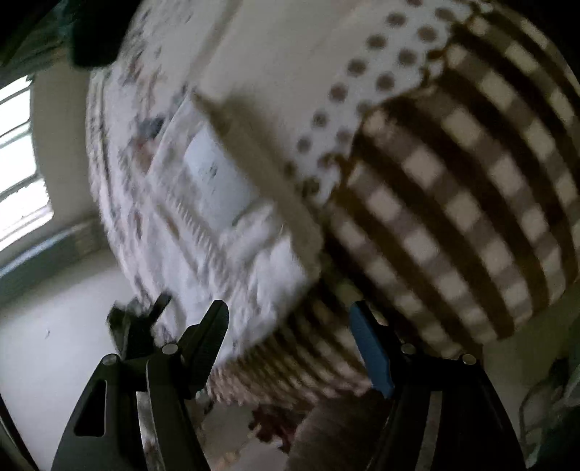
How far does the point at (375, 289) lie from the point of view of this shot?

0.134 m

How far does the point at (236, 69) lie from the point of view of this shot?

0.146 m

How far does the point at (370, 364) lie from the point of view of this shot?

0.085 m

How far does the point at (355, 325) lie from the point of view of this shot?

0.110 m

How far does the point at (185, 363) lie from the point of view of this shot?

0.070 m

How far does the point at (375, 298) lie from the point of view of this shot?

0.136 m

